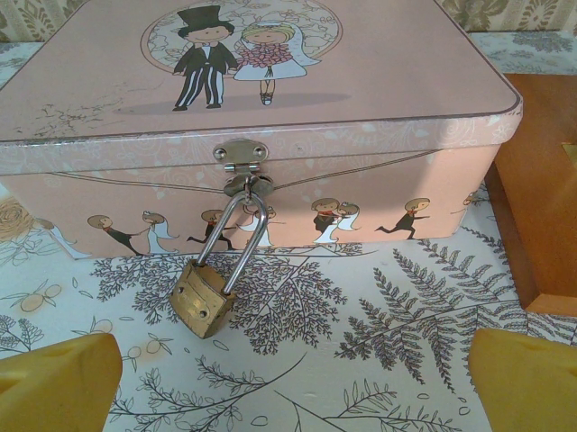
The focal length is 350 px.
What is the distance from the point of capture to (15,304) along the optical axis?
190mm

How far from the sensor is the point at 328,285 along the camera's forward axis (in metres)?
0.191

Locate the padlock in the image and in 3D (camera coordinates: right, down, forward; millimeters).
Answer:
(202, 301), at (-42, 41, 166)

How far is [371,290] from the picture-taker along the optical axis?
0.615ft

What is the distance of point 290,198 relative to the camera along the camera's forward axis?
17.3cm

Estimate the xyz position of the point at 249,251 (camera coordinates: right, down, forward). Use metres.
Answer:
(-0.019, 0.016, 0.162)

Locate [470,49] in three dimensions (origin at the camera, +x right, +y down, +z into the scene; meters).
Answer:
(0.092, -0.085, 0.178)

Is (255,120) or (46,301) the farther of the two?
(46,301)

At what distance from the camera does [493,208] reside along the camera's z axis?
220mm

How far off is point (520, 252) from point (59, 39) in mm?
290

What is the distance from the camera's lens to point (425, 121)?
142 mm

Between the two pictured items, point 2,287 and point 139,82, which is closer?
point 139,82

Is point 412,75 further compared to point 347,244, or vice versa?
point 347,244

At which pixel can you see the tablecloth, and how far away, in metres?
(379, 315), 0.178 metres

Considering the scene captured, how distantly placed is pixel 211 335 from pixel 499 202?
7.25 inches

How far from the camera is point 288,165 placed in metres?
0.155

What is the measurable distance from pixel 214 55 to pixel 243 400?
17.2 cm

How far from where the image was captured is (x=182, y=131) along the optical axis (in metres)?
0.144

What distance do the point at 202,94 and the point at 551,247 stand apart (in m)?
0.192
